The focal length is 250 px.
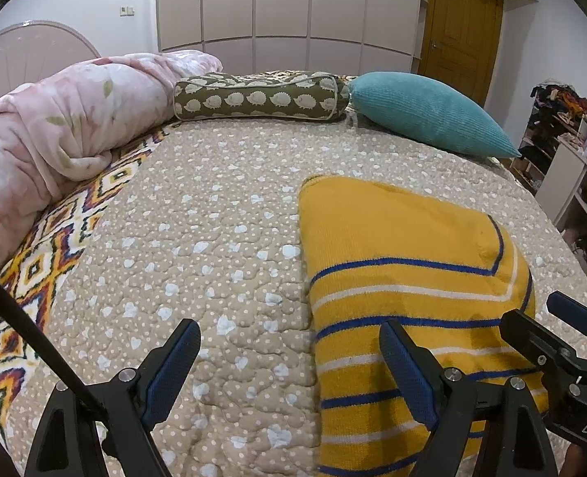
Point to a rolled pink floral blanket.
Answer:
(46, 142)

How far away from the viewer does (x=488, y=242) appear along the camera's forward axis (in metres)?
0.17

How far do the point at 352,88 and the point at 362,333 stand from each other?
50.8 cm

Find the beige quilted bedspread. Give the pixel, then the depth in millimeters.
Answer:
(211, 245), 255 millimeters

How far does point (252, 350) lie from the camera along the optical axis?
18.0 cm

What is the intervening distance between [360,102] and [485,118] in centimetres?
30.5

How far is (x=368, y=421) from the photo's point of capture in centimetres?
9.8

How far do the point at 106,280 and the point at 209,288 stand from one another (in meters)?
0.12

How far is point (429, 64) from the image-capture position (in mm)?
1953

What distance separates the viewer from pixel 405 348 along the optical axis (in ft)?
0.28

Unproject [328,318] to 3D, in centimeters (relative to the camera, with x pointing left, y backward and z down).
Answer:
(-2.1, -14.4, 4.7)

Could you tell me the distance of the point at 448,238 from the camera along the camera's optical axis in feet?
0.57

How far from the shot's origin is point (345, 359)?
121 mm

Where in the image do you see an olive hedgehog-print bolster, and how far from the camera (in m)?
(260, 97), 0.485 m

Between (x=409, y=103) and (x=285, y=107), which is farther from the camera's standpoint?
(x=285, y=107)

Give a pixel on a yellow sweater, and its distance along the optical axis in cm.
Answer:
[395,245], 16.9 cm

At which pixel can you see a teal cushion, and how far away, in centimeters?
(428, 113), 42.6 centimeters

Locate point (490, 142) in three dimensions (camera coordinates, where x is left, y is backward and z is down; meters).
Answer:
(-0.434, -0.404, -0.220)

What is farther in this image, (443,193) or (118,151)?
(118,151)

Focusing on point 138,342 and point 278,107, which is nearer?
point 138,342

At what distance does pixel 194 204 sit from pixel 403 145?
398 millimetres

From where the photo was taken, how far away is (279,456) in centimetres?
12.0
